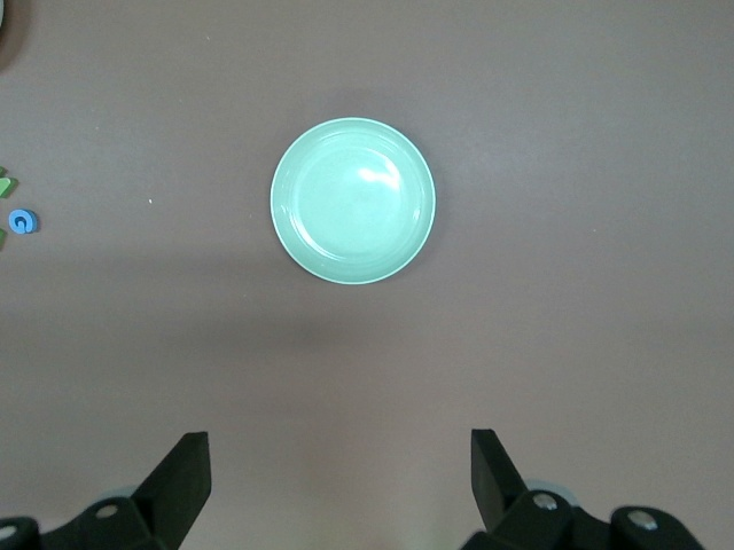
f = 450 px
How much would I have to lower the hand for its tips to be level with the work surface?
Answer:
41.2 cm.
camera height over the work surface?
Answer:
56.2 cm.
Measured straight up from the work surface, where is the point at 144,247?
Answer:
0.0 cm.
